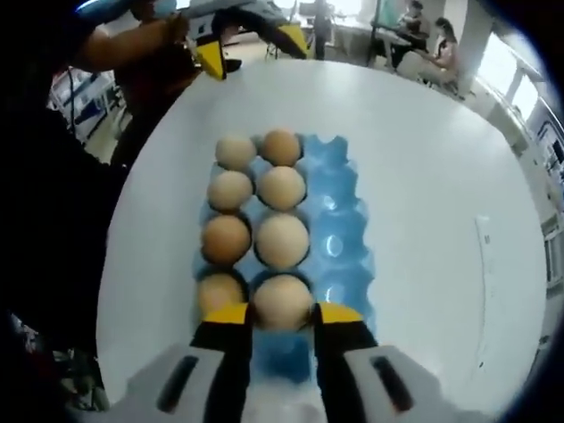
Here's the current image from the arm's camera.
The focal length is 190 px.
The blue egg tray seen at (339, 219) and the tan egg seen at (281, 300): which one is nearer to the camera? tan egg
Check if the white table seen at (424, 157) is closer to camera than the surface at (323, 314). Nope.
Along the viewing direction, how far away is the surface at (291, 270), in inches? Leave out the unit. 5.0
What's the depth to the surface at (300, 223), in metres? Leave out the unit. 0.136
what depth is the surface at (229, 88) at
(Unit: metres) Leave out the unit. 0.321
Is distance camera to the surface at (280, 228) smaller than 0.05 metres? Nope.
